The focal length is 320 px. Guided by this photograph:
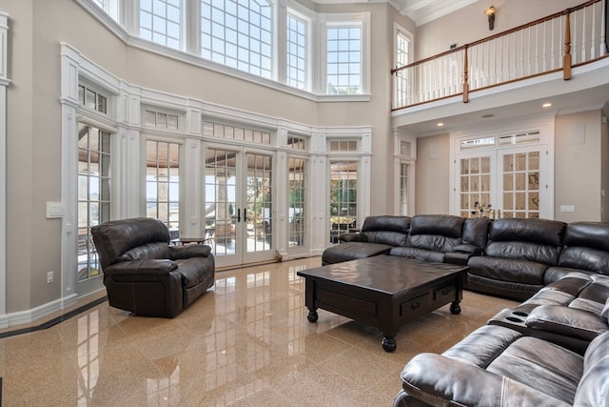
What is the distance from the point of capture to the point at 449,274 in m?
3.13

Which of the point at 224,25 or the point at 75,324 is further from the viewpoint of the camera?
the point at 224,25

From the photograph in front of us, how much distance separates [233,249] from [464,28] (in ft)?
22.7

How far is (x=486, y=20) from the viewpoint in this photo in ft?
22.2

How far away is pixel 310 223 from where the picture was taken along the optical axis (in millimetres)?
6883

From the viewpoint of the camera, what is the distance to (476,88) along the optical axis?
19.7ft

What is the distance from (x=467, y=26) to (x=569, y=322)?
292 inches

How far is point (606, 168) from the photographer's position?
18.5 feet

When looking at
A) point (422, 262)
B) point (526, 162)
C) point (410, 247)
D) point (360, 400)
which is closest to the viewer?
point (360, 400)

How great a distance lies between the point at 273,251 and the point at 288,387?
428 centimetres

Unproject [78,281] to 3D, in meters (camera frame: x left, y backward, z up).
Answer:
(2.74, -3.82, -0.94)

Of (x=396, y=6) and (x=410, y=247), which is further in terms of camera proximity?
(x=396, y=6)

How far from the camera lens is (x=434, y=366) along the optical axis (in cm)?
117

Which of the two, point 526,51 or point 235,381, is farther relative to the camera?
point 526,51

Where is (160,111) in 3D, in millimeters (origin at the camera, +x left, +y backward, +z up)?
(2274, -4977, 1441)

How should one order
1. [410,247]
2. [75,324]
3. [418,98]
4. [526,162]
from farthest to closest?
1. [418,98]
2. [526,162]
3. [410,247]
4. [75,324]

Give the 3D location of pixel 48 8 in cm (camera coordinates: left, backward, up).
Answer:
(266, -328, 203)

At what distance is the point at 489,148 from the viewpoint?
22.1 feet

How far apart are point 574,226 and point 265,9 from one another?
634 centimetres

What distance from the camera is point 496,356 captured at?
4.97ft

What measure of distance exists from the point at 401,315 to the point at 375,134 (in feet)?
16.3

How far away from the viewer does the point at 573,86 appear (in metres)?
4.74

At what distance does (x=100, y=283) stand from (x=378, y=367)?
12.5 ft
